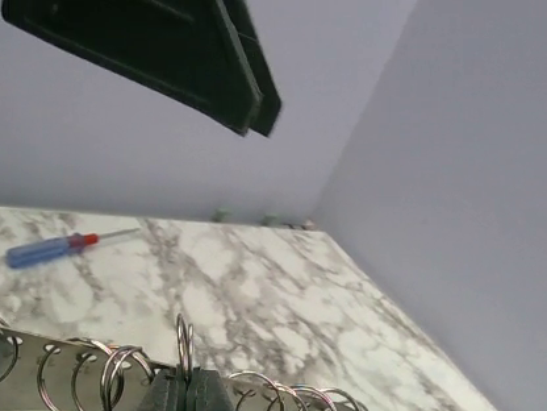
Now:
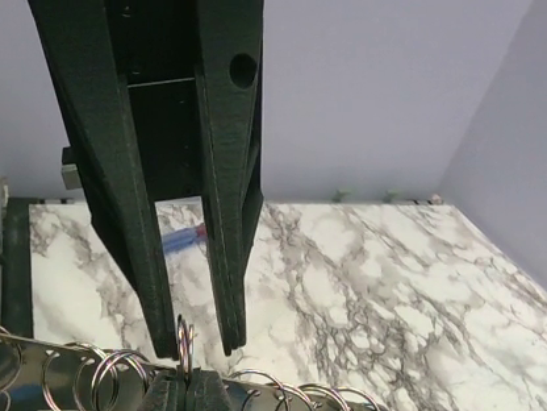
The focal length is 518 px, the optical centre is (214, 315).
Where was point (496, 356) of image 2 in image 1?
[366, 377]
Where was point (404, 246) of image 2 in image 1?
[281, 269]
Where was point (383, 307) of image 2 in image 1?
[262, 328]
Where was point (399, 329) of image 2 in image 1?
[277, 351]
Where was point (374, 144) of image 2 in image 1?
[253, 166]
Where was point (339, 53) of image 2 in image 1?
hidden
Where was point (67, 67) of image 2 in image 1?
moved
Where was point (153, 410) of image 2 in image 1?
on the gripper
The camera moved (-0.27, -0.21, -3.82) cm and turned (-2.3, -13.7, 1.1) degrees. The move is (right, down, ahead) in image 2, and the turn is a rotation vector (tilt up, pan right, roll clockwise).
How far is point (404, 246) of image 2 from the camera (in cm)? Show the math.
Match in image 1: (281, 269)
Lens distortion: small
Without the rotation = (281, 269) rotated by (2.3, 13.7, -1.1) degrees = (413, 242)
Disparity in x = 413 - 404 = 9 px, too small to triangulate
Depth ≈ 76.8 cm
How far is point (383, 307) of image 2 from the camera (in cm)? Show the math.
Match in image 1: (262, 328)
Lens distortion: small
Without the rotation = (262, 328) rotated by (2.3, 13.7, -1.1) degrees = (392, 305)
Disparity in x = 392 - 383 = 9 px, too small to triangulate
Depth ≈ 65.3 cm
